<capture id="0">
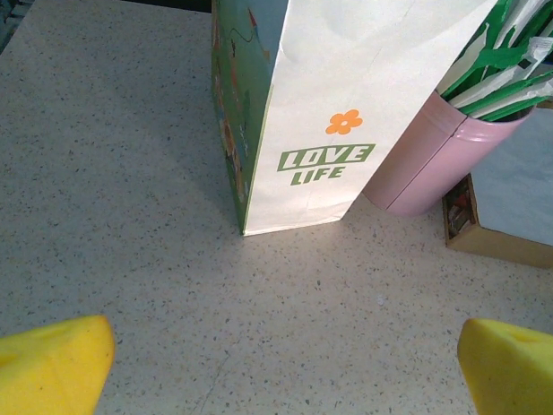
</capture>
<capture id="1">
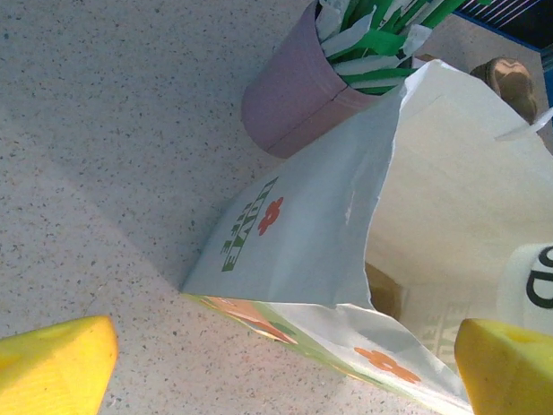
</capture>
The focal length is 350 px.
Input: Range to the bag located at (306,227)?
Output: 0.155 m
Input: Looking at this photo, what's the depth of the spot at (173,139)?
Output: 0.357 m
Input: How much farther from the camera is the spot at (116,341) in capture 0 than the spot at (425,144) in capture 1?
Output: 0.103 m
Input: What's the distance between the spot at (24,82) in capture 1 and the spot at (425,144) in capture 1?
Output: 0.337 m
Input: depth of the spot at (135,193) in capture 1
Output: 0.332 m
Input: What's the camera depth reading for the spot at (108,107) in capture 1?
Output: 0.335 m
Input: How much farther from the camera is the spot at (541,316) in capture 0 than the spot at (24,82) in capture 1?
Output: 0.050 m
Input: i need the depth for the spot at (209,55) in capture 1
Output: 0.392 m
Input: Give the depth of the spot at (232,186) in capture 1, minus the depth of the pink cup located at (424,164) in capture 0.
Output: 0.058 m
